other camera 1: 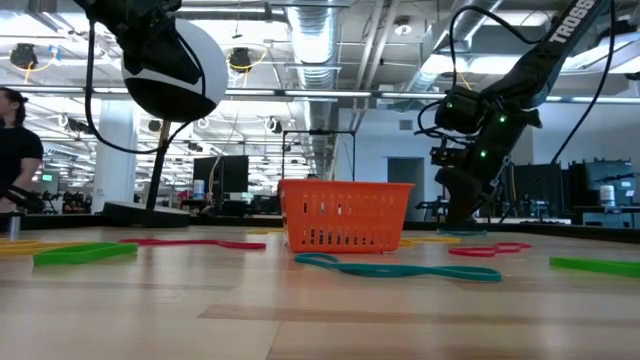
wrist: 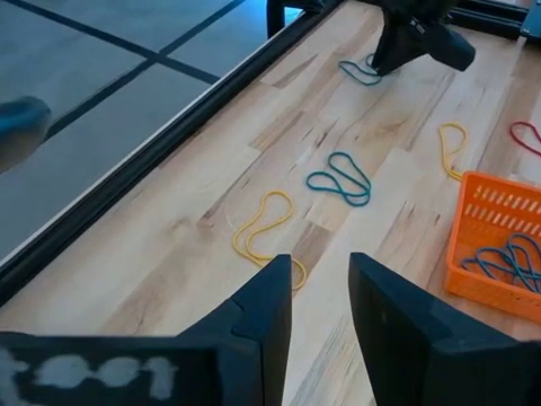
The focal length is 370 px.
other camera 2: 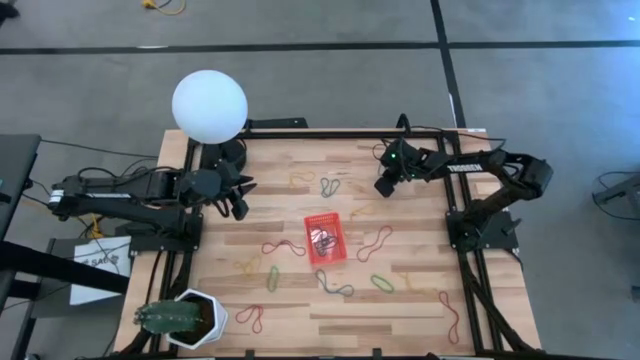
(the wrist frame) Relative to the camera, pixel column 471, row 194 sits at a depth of 34.5 centimeters.
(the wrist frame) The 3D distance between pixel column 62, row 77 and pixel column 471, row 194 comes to 241.1 centimeters.
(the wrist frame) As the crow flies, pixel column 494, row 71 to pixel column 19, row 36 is 294.9 centimeters.
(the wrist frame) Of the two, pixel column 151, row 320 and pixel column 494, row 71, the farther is pixel column 494, row 71.
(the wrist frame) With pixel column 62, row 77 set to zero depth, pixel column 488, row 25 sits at -159.2 centimeters.
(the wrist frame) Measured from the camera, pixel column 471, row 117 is 46.3 centimeters away.
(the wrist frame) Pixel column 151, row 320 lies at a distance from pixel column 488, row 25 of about 66.0 centimeters.
